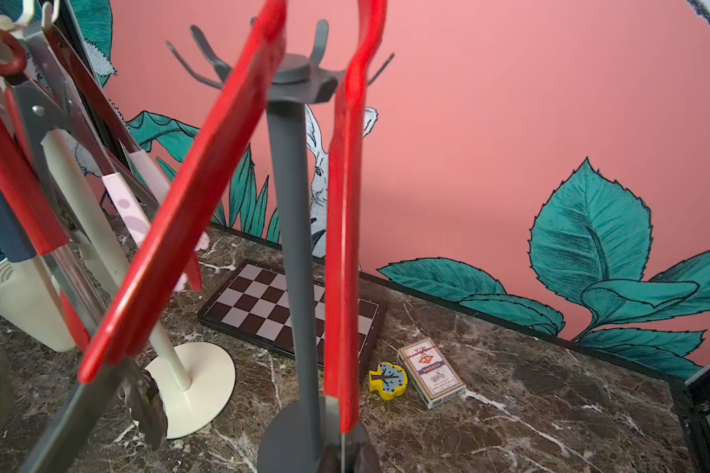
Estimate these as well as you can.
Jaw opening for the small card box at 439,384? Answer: Maybe 0.060 m.
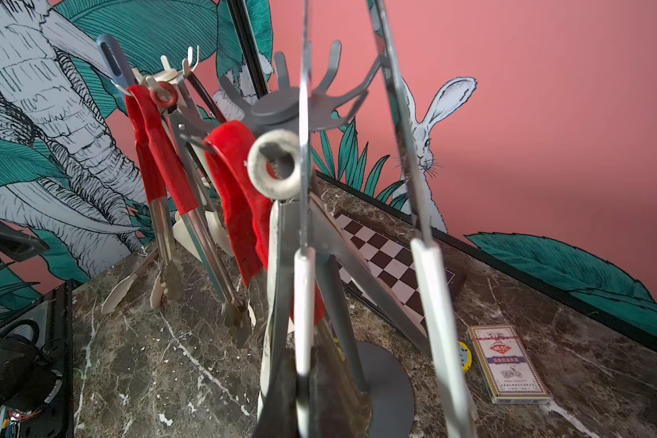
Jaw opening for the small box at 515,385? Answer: Maybe 0.064 m.
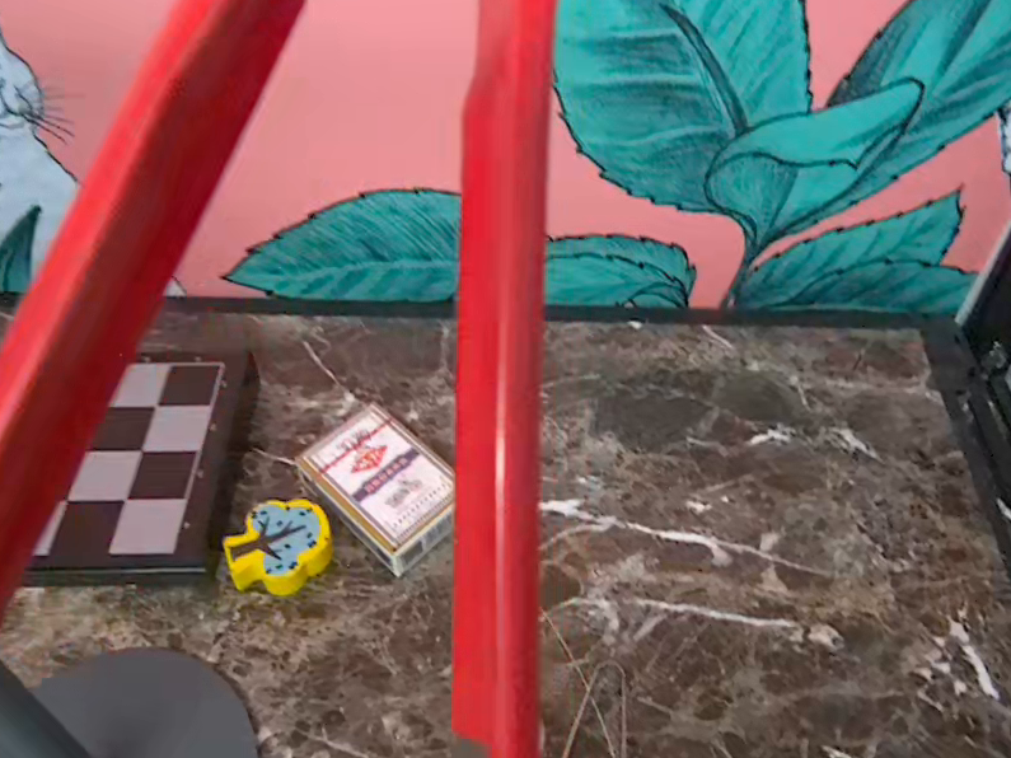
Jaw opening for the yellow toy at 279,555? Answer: Maybe 0.058 m.
